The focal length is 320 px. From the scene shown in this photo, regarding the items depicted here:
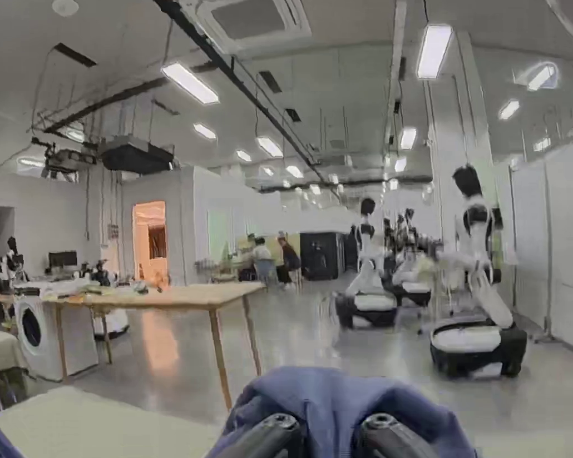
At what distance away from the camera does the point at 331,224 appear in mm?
8062

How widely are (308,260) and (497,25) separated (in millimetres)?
6881

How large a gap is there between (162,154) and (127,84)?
1.857 m

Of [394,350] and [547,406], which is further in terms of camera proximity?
[394,350]

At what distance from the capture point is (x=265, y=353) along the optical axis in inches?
115.75

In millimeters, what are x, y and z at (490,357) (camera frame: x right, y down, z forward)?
(1328, 822, 1651)

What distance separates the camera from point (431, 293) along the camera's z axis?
4260 millimetres

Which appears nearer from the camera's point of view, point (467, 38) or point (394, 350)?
point (394, 350)

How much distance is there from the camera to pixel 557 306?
6.663 feet

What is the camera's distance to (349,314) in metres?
3.414

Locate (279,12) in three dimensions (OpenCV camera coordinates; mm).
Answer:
(-139, -2117, 2657)

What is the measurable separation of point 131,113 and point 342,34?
5519 millimetres

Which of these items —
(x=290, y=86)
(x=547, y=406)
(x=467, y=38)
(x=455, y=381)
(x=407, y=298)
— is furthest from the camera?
(x=290, y=86)

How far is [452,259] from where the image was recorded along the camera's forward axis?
1806mm

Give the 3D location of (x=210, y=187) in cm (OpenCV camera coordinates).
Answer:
(-191.4, -105.0, 777.4)

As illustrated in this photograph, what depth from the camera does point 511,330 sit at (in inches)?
66.99

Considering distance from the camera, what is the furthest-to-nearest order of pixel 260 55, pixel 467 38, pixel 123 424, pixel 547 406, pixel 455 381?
pixel 260 55
pixel 467 38
pixel 455 381
pixel 547 406
pixel 123 424

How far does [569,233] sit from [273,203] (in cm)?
724.6

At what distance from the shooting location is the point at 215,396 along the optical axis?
2027 millimetres

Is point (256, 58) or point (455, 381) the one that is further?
point (256, 58)

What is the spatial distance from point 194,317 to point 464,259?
169.55 inches

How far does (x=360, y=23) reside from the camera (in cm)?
504.9

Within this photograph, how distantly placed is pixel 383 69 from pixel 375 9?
192.7 centimetres
